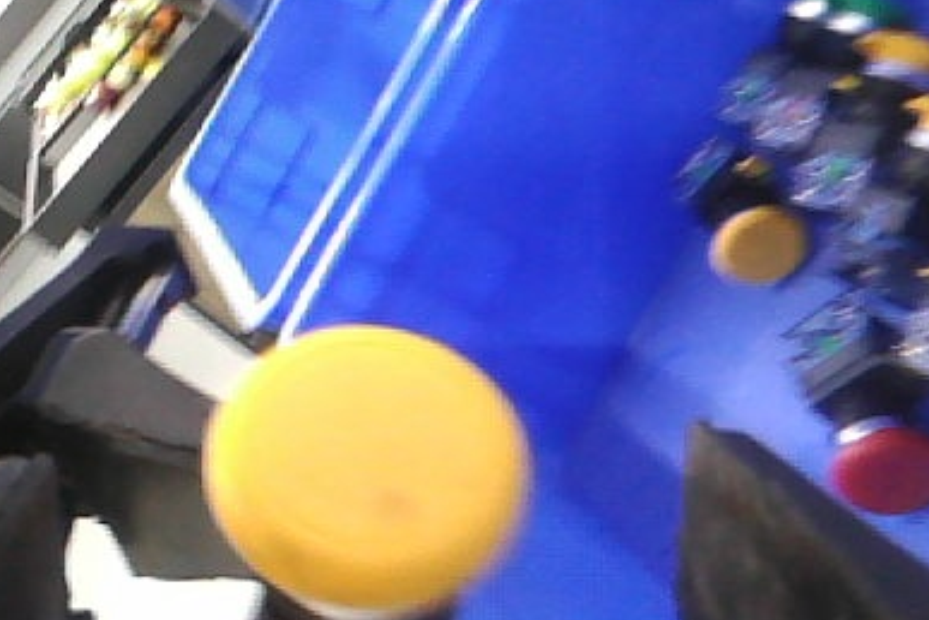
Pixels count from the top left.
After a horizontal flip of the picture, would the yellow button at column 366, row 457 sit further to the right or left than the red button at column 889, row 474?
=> right
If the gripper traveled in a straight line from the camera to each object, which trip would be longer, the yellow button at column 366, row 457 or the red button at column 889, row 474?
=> the red button
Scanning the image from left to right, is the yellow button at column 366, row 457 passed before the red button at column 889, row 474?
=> yes
